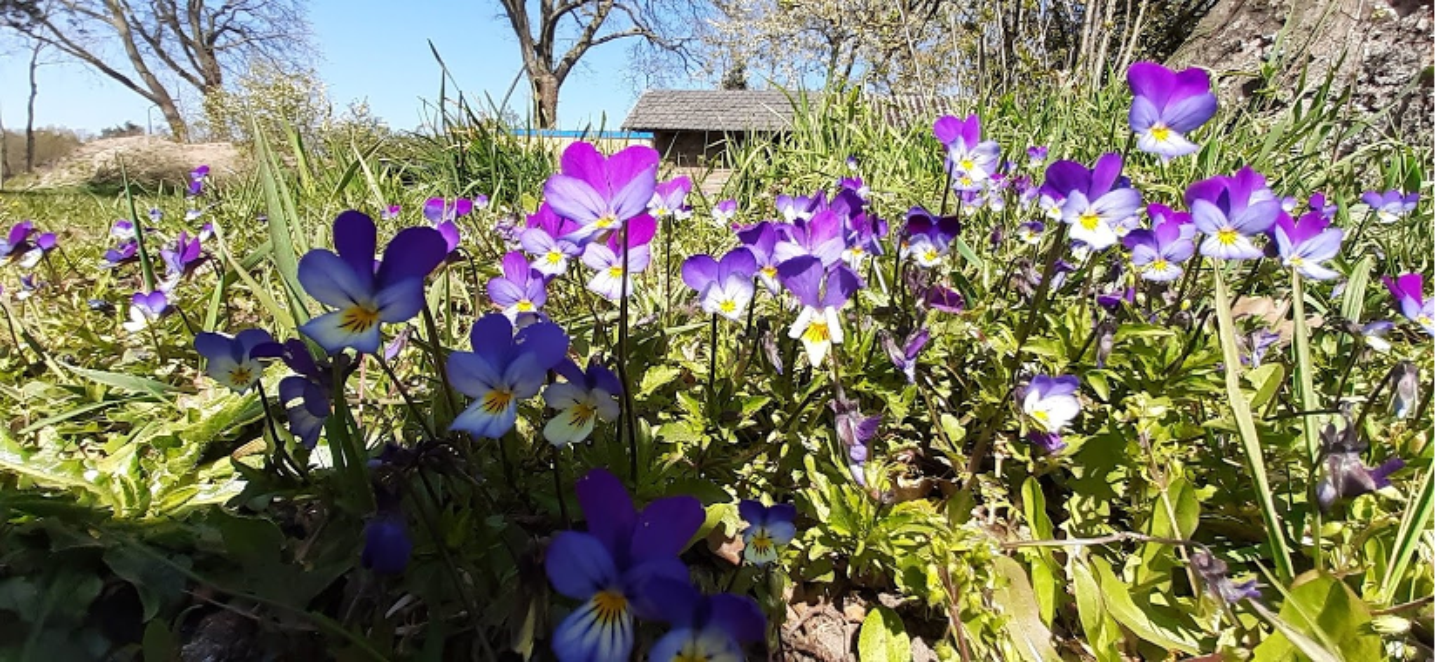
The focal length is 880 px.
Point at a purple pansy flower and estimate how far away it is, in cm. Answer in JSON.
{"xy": [366, 283], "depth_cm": 17.1}
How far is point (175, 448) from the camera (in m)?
0.23
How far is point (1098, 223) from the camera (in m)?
0.21
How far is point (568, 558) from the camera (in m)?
0.16
